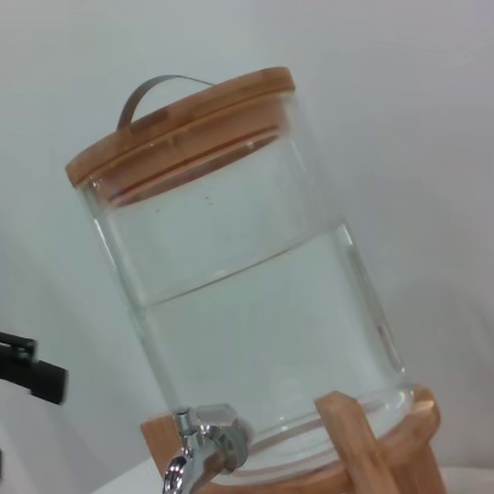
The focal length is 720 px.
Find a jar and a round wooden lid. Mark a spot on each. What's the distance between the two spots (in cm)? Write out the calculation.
Jar: pixel (258, 317), depth: about 41.5 cm
Round wooden lid: pixel (215, 126), depth: about 40.3 cm
Gap in the image plane: about 11.0 cm
Depth gap = 41.5 - 40.3 = 1.2 cm
Straight-line distance = sqrt(gap in the image plane^2 + depth gap^2) = sqrt(11.0^2 + 1.2^2) = 11.1 cm
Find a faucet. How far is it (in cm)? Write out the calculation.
Location: (213, 433)
Opposite edges: (172, 458), (240, 467)
Size in the image = sqrt((240 - 172)^2 + (467 - 458)^2) = 69 px
Physical size: about 4.1 cm
Depth = focal length * physical size / size in the image = 720 * 4.1 / 69 = 42.8 cm
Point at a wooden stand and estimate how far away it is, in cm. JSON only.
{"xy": [389, 477], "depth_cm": 38.0}
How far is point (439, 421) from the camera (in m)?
0.44
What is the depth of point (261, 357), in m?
0.42
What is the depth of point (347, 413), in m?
0.38
